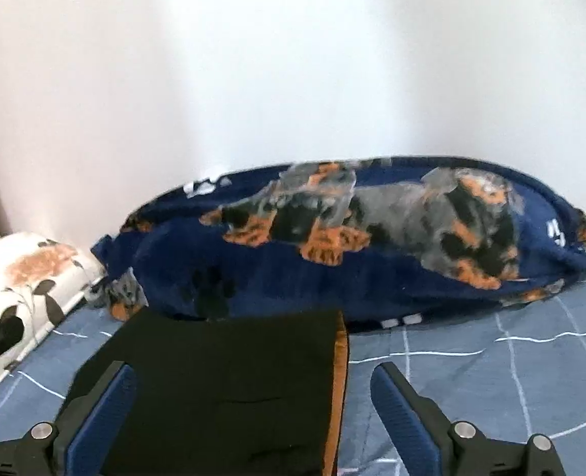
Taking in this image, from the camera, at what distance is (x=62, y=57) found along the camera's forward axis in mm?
450

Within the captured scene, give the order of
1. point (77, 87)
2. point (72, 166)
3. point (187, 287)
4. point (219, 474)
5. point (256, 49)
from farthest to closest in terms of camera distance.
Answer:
1. point (72, 166)
2. point (77, 87)
3. point (256, 49)
4. point (187, 287)
5. point (219, 474)

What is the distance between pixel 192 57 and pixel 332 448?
21.64 inches

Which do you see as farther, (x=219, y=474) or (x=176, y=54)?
(x=176, y=54)

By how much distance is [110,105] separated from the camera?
49.0 cm

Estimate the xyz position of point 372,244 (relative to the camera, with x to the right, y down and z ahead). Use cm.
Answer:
(8.6, 0.6, 33.1)

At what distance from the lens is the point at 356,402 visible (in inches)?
9.92

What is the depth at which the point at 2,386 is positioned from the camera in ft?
0.922

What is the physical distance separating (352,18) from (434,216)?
0.318 metres

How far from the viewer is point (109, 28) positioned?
0.424m

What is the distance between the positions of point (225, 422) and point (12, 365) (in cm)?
42.6

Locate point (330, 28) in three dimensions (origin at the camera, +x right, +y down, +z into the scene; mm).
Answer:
(67, -319, 396)

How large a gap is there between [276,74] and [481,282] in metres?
0.401

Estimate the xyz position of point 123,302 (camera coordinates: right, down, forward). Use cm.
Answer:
(-25.9, 9.5, 42.3)

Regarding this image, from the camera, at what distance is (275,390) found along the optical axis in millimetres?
225

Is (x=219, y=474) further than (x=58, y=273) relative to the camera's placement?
No

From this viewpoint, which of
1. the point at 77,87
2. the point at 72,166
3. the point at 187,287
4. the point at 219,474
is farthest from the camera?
the point at 72,166

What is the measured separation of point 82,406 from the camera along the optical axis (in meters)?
0.066

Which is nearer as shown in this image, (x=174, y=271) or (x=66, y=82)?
(x=174, y=271)

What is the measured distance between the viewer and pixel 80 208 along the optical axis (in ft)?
1.941

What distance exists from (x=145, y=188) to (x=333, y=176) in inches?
13.96

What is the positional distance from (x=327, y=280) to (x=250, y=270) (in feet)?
0.299

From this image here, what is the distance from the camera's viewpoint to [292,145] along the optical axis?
48.0 centimetres
